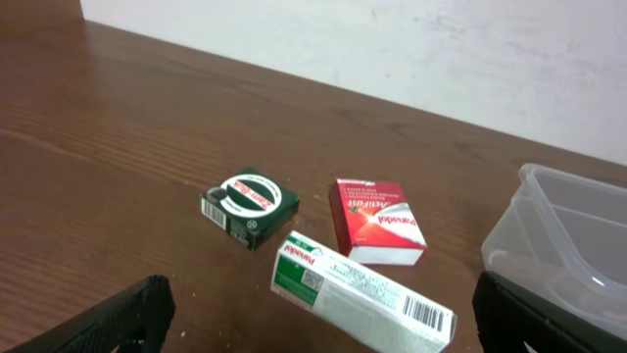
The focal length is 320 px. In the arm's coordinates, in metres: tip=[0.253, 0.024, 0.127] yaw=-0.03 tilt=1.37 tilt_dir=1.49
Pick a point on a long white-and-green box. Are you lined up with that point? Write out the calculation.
Long white-and-green box: at (397, 322)
Where the gripper would land if lowered straight down: below the picture
Gap right in the picture ≈ 0.074 m
Gap up in the picture ≈ 0.046 m
Picture right, in the arm's axes = (cos(yaw), sin(yaw)) = (cos(-0.03), sin(-0.03)) = (1.000, -0.030)
Picture up, in the arm's axes = (-sin(yaw), cos(yaw)) = (0.030, 1.000)
Move = gap right × picture right + gap up × picture up = 0.074 × (1.000, -0.030) + 0.046 × (0.030, 1.000) = (0.075, 0.044) m
Target = tip + move = (0.253, 0.024) + (0.075, 0.044) = (0.328, 0.068) m
Length of the move = √(0.075² + 0.044²) = 0.087 m
Lined up (within 0.02 m)? 0.087 ≥ 0.02, so no
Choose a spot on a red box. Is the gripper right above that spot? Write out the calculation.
Red box: at (377, 229)
Where the gripper would land if lowered straight down: below the picture
Gap right in the picture ≈ 0.081 m
Gap up in the picture ≈ 0.139 m
Picture right, in the arm's axes = (cos(yaw), sin(yaw)) = (cos(-0.03), sin(-0.03)) = (1.000, -0.030)
Picture up, in the arm's axes = (-sin(yaw), cos(yaw)) = (0.030, 1.000)
Move = gap right × picture right + gap up × picture up = 0.081 × (1.000, -0.030) + 0.139 × (0.030, 1.000) = (0.085, 0.137) m
Target = tip + move = (0.253, 0.024) + (0.085, 0.137) = (0.338, 0.161) m
Length of the move = √(0.085² + 0.137²) = 0.161 m
Lined up (within 0.02 m)? 0.161 ≥ 0.02, so no
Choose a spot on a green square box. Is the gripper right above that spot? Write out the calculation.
Green square box: at (249, 205)
Where the gripper would land if lowered straight down: below the picture
Gap right in the picture ≈ -0.034 m
Gap up in the picture ≈ 0.151 m
Picture right, in the arm's axes = (cos(yaw), sin(yaw)) = (cos(-0.03), sin(-0.03)) = (1.000, -0.030)
Picture up, in the arm's axes = (-sin(yaw), cos(yaw)) = (0.030, 1.000)
Move = gap right × picture right + gap up × picture up = -0.034 × (1.000, -0.030) + 0.151 × (0.030, 1.000) = (-0.029, 0.152) m
Target = tip + move = (0.253, 0.024) + (-0.029, 0.152) = (0.224, 0.176) m
Length of the move = √((-0.029)² + 0.152²) = 0.155 m
Lined up (within 0.02 m)? 0.155 ≥ 0.02, so no
